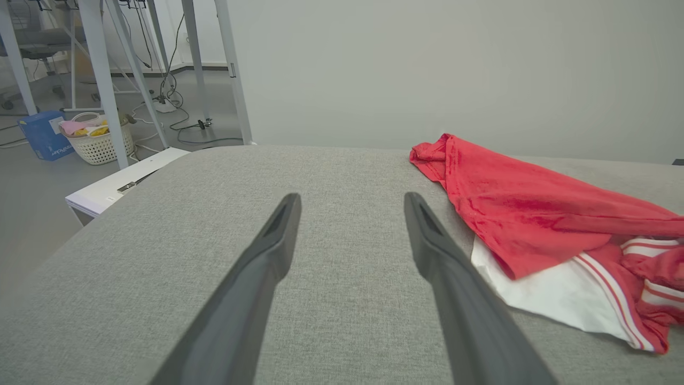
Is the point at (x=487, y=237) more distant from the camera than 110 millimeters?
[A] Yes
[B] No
A

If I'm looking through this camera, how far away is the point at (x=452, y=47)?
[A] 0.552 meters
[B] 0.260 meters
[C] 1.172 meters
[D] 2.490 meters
A

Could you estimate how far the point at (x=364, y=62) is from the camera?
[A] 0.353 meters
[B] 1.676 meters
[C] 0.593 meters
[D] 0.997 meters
C

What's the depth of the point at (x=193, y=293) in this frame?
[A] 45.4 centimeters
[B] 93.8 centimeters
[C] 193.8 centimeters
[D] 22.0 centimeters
D

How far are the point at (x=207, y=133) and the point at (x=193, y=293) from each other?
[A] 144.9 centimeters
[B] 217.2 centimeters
A

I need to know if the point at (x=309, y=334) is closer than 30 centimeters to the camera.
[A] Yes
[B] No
A

